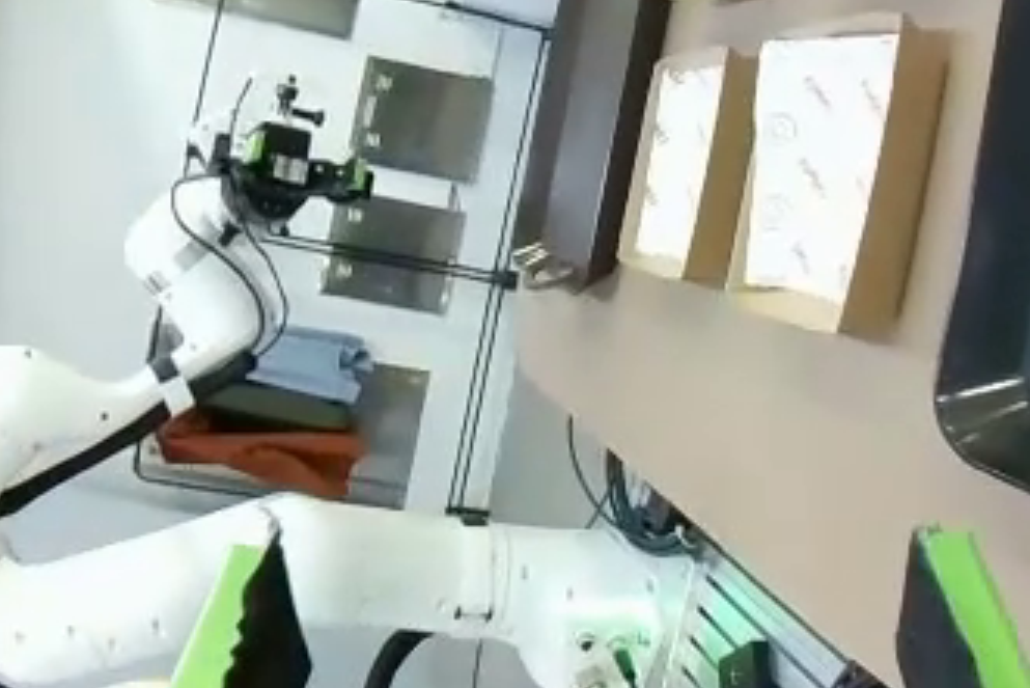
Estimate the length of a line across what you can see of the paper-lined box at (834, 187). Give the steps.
Physical size ≈ 14.4 cm
Edges: (816, 327), (857, 21)
Size in the image = sqrt((857 - 816)^2 + (327 - 21)^2) = 309 px
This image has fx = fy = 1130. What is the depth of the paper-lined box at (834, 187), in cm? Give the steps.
Distance from the camera = focal length * physical size / size in the image = 1130 * 14.4 / 309 = 52.7 cm
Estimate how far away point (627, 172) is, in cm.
86.7
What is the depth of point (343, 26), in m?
4.075
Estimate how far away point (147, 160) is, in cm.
393.3
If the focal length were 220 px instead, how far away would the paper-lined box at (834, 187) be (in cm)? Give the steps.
Distance from the camera = focal length * physical size / size in the image = 220 * 14.4 / 309 = 10.3 cm
